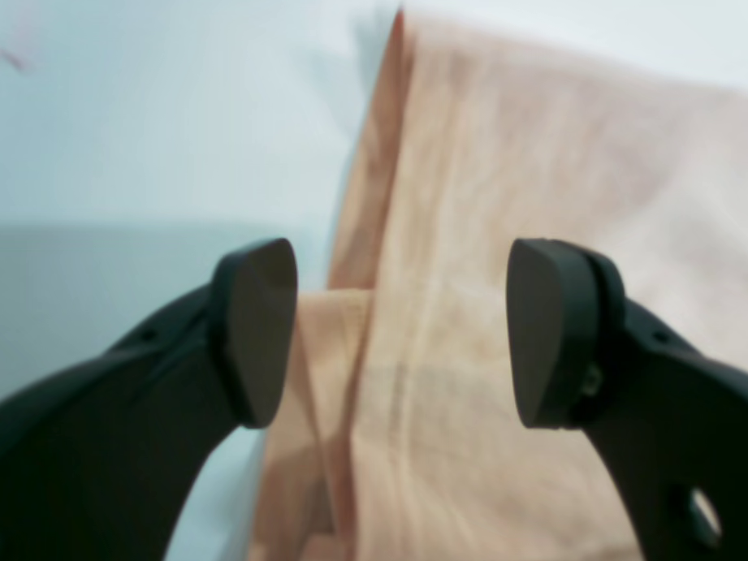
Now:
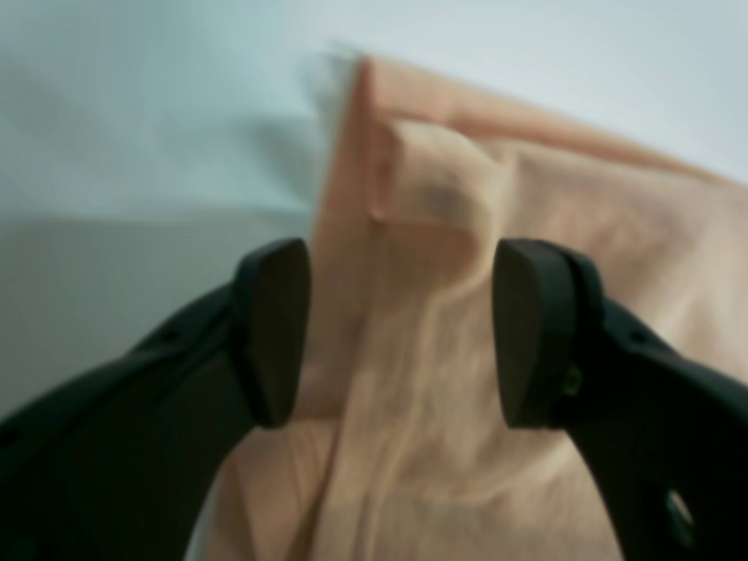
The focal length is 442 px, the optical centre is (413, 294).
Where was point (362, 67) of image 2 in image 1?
[400, 14]
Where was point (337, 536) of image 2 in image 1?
[382, 392]
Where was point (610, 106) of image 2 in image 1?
[611, 39]
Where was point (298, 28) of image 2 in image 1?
out of view
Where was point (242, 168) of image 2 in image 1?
[309, 93]
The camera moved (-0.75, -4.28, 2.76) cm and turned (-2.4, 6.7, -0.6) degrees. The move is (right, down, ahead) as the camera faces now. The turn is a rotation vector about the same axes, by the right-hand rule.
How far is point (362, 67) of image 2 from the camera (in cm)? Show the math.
Match in image 1: (400, 14)
Lens distortion: small
Without the rotation = (400, 14) rotated by (2.4, -6.7, 0.6) degrees = (350, -16)
Parallax in y = -16 − 67 = -83 px
Pixels from centre = -16 − 294 = -310 px
Depth = (focal length × move down − pixels from centre × move ahead) / parallax = (442 × (-4.28) − (-310) × 2.76) / (-83) = (-1891.76 − (-855.6)) / (-83) = -1036.16 / (-83) = 12.5 cm
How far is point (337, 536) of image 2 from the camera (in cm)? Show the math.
Match in image 1: (382, 392)
Lens distortion: small
Without the rotation = (382, 392) rotated by (2.4, -6.7, 0.6) degrees = (329, 373)
Parallax in y = 373 − 536 = -163 px
Pixels from centre = 373 − 294 = 79 px
Depth = (focal length × move down − pixels from centre × move ahead) / parallax = (442 × (-4.28) − 79 × 2.76) / (-163) = (-1891.76 − 218.04) / (-163) = -2109.8 / (-163) = 12.9 cm
